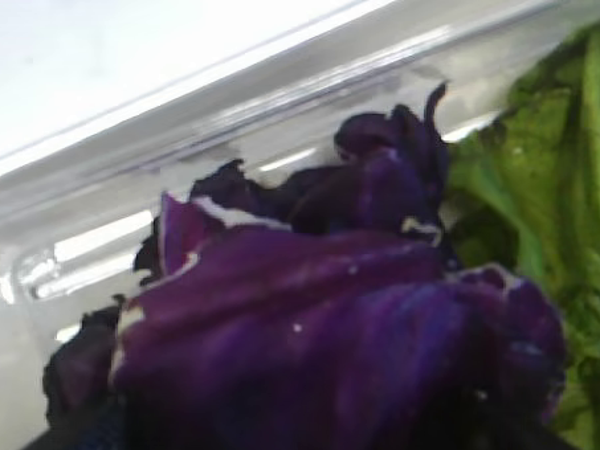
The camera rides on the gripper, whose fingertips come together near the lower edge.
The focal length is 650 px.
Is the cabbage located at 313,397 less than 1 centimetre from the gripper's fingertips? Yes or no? No.
